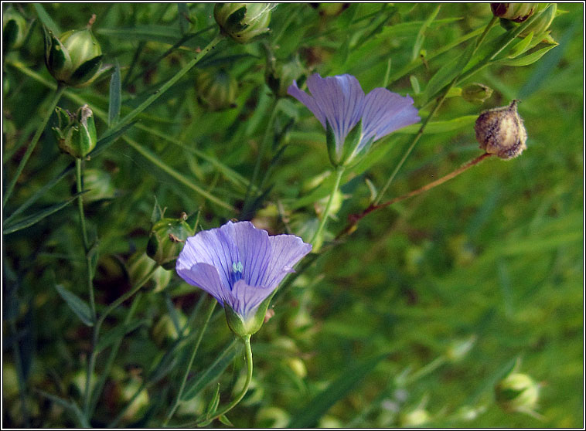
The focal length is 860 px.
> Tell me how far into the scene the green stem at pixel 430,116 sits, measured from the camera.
13.1 cm.
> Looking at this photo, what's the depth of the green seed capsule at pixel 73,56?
12.2 cm.
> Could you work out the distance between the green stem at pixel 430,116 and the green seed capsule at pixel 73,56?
5.3 cm.
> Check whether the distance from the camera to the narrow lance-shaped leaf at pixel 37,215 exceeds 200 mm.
No.
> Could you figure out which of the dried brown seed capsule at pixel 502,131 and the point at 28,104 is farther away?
The point at 28,104.
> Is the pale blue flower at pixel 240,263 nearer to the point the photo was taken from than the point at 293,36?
Yes.
